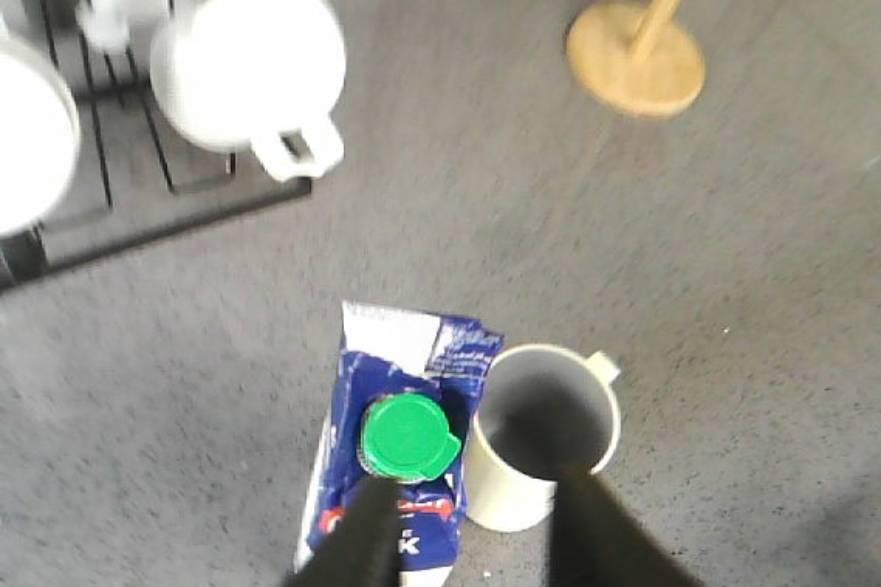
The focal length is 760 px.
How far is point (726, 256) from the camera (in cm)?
63.2
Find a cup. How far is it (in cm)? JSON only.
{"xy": [548, 391], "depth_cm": 45.5}
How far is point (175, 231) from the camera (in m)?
0.520
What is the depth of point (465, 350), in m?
0.309
